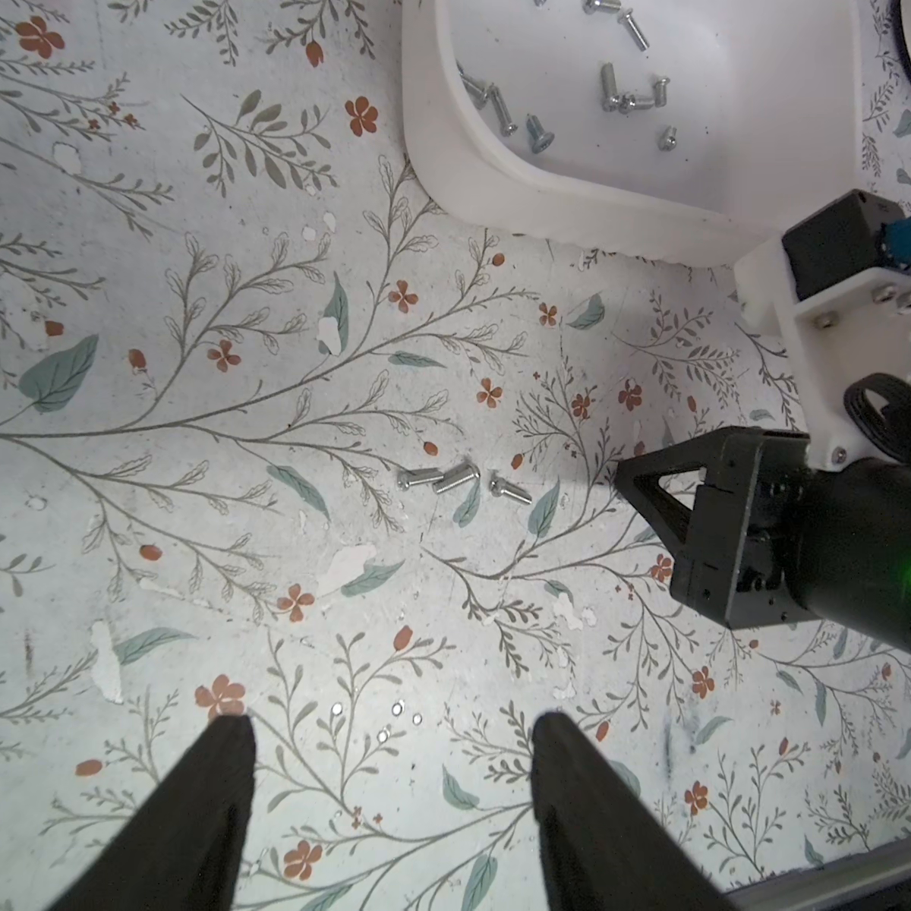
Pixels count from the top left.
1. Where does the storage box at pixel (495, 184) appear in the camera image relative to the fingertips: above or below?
above
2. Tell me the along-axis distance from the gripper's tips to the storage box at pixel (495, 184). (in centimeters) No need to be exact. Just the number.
16
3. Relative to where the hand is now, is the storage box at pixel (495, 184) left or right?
right
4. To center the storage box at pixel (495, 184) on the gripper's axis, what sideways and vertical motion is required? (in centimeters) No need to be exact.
right: 4, up: 9
